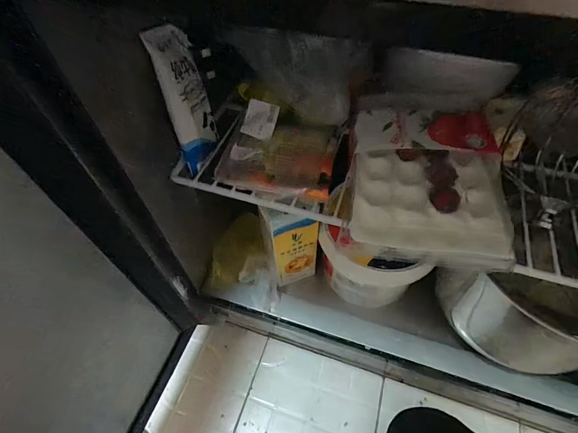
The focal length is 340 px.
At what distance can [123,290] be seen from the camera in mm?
355

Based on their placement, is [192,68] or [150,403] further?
[150,403]

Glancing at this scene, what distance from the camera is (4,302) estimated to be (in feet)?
0.62

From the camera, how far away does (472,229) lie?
1.044 feet

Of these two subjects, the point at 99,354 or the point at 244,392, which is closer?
the point at 99,354

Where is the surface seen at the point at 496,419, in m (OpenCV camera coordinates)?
(0.389, 0.379, 0.626)

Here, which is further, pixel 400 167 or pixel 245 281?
pixel 245 281

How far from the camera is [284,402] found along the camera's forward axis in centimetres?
66.3

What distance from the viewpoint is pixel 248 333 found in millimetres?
739

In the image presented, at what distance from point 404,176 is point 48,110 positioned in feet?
1.06

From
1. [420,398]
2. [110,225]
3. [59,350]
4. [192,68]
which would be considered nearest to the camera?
[59,350]

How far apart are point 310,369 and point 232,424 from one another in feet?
0.59

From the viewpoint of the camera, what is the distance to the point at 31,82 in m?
0.23

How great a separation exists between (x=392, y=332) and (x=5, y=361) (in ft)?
1.58

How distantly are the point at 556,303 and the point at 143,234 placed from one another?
0.60 m

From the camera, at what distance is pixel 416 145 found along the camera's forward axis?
34.4cm

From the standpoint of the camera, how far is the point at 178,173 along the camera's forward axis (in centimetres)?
41.9

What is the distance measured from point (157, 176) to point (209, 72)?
15.8 centimetres

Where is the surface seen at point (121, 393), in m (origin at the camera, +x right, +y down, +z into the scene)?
(-0.205, 0.218, 0.412)

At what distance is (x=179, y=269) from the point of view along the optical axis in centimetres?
48.5

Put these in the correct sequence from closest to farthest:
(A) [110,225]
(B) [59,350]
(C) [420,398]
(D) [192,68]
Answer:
(B) [59,350], (A) [110,225], (D) [192,68], (C) [420,398]

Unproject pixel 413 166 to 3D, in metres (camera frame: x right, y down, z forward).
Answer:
(0.137, -0.055, 0.368)

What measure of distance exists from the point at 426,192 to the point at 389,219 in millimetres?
57
